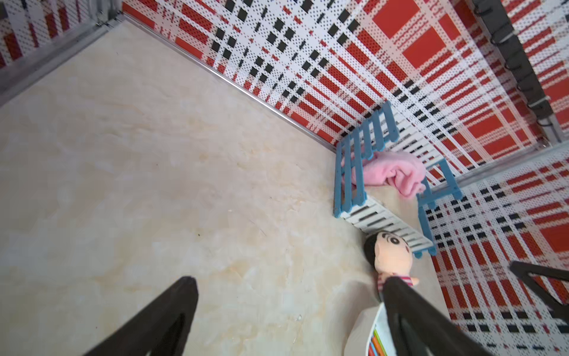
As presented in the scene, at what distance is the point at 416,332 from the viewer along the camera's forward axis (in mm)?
71

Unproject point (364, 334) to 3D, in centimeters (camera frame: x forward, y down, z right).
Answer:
(35.8, 26.8, 14.2)

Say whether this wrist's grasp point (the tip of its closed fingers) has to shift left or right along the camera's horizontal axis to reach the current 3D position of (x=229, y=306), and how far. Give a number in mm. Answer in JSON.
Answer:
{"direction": "left", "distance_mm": 86}

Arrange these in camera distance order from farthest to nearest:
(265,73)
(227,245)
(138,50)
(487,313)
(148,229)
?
(487,313)
(265,73)
(138,50)
(227,245)
(148,229)

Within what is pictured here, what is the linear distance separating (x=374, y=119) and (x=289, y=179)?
31.7 centimetres

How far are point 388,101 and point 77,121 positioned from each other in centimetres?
69.0

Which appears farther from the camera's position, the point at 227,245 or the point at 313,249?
the point at 313,249

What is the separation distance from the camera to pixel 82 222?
0.252m

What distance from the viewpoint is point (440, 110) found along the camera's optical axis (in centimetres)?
59.5

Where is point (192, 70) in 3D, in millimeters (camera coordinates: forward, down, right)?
(488, -242, -228)

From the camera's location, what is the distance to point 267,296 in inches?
13.56

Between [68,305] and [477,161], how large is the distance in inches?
42.75

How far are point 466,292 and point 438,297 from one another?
0.299 feet

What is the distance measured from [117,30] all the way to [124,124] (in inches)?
9.09

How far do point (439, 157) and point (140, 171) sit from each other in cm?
88.2

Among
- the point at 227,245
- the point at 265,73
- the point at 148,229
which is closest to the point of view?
the point at 148,229

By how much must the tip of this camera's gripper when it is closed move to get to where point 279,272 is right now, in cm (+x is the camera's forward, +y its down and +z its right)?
(28.2, 12.1, -1.1)

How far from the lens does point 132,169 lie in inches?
12.24

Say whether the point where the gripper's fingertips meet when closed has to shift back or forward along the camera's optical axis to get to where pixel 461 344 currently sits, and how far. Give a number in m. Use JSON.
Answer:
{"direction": "back", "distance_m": 0.038}

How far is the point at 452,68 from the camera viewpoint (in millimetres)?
508

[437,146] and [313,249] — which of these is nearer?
[313,249]

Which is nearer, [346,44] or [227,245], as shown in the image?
[227,245]

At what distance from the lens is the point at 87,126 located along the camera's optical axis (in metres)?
0.302

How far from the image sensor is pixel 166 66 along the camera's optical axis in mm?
445

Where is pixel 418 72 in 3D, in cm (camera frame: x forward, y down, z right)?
(52.6, -25.5, 35.1)

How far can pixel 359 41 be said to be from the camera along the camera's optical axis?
48.4 cm

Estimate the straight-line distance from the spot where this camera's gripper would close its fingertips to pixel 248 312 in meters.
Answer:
0.276
